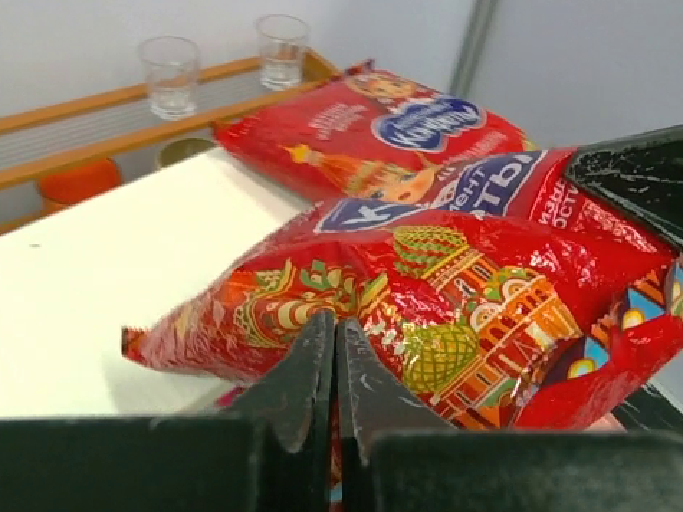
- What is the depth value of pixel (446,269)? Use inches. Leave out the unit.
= 6.7
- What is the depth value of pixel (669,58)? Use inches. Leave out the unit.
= 27.8
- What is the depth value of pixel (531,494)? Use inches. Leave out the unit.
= 1.5
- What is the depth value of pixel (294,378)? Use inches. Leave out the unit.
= 3.7
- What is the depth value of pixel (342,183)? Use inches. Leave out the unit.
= 16.5
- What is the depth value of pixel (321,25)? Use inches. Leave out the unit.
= 30.9
